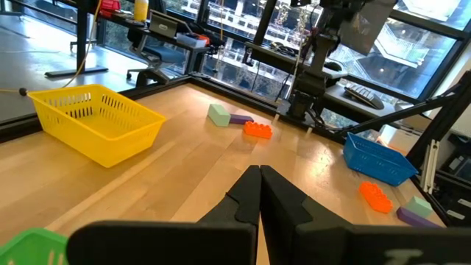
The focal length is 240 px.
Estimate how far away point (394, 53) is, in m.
3.231
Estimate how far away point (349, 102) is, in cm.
105.5
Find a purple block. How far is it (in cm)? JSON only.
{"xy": [406, 216], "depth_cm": 46.4}
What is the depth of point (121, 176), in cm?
33.1
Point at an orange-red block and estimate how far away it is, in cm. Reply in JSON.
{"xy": [377, 199], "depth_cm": 47.3}
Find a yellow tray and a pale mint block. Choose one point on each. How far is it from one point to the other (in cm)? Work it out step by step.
Yellow tray: pixel (90, 117), depth ~ 42.0 cm
Pale mint block: pixel (219, 116), depth ~ 56.3 cm
Gap in the image plane ~ 21.9 cm
Depth gap = 56.3 - 42.0 = 14.3 cm
Distance = sqrt(gap in the image plane**2 + depth gap**2) = sqrt(21.9**2 + 14.3**2) = 26.2 cm
